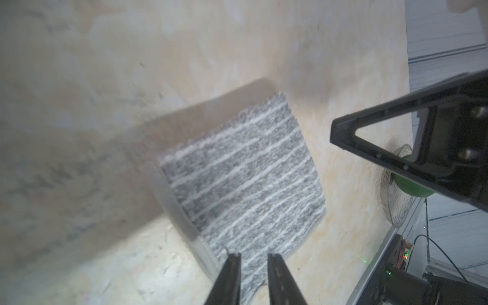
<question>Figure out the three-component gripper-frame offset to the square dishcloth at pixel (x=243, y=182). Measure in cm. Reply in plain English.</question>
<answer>The move is 0.2 centimetres left, 1.6 centimetres up and 4.1 centimetres forward.</answer>
